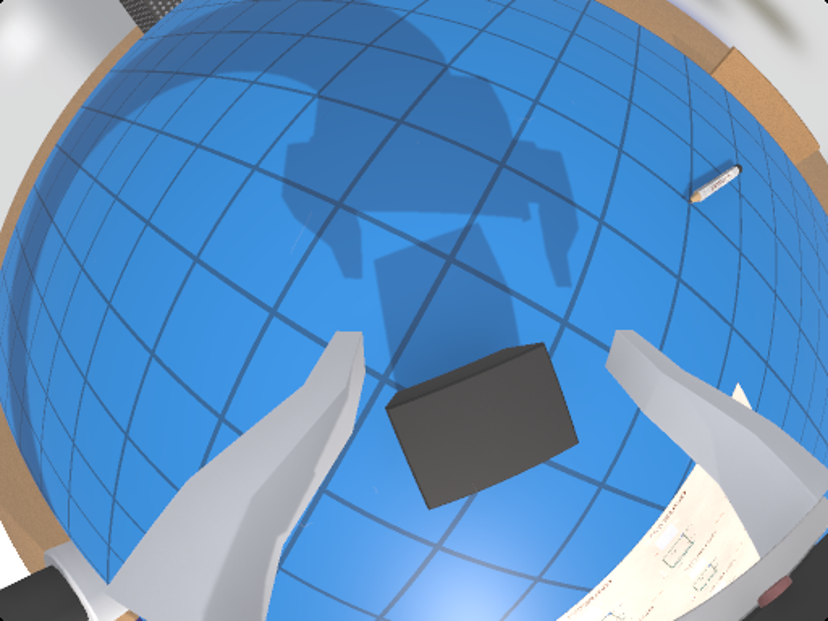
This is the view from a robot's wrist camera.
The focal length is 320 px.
Give the two-axis move, ignoring depth, that centers the gripper on the pencil. (Unit: mm)
Answer:
171 to the right, 72 up
What planar nudge makes the fingers point straight at the block? (Unit: mm)
Answer:
8 to the left, 10 down
How much do the fingers need to go left or right to get in line with the surface at (x=303, y=230)? (Unit: mm)
Answer:
75 to the left
which direction should the robot hand go, and how much, to face the surface at (x=245, y=254) straight on
(Unit: mm)
Answer:
104 to the left, 19 up
How far must I translate sideways so my jaws align with the surface at (x=743, y=319)? (Unit: mm)
Answer:
179 to the right
